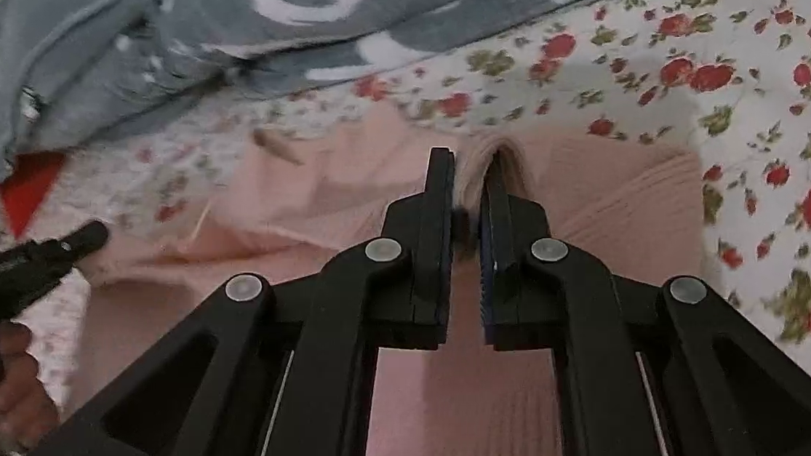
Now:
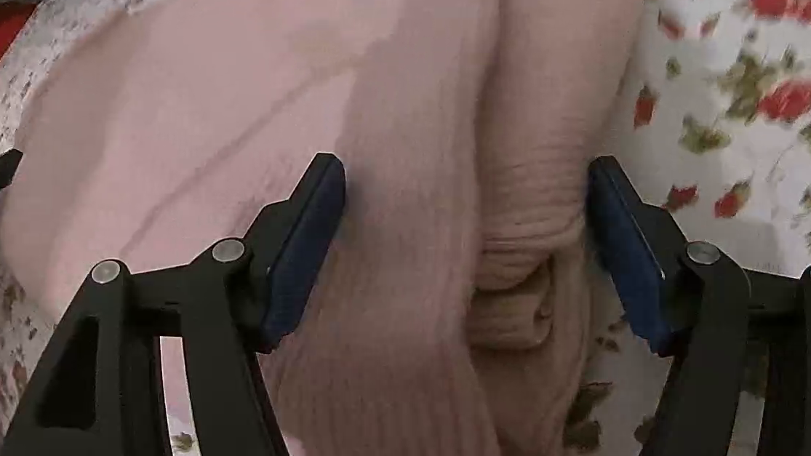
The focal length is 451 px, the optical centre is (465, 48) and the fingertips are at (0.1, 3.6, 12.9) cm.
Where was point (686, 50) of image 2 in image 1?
[746, 279]
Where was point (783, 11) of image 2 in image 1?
out of view
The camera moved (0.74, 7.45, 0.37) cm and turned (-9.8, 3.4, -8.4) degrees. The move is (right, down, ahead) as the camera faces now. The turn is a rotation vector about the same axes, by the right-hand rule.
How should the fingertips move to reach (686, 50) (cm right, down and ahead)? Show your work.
Match in image 1: (746, 279)
Lens distortion: too large to triangulate
Depth by eye: about 14.0 cm
Right of the camera: about 7.5 cm
Down from the camera: about 0.1 cm
From the fingertips = (right, down, depth) - fingertips = (7.5, 0.1, 14.0) - (0.1, 3.6, 12.9) = (7.4, -3.5, 1.1) cm
Between the fingers? no
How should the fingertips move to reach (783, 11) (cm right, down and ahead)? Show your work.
Match in image 1: out of view, so can't triangulate
Depth by eye: about 13.5 cm
Right of the camera: about 11.7 cm
Down from the camera: about -1.4 cm
From the fingertips = (right, down, depth) - fingertips = (11.7, -1.4, 13.5) - (0.1, 3.6, 12.9) = (11.6, -5.0, 0.6) cm
Between the fingers? no
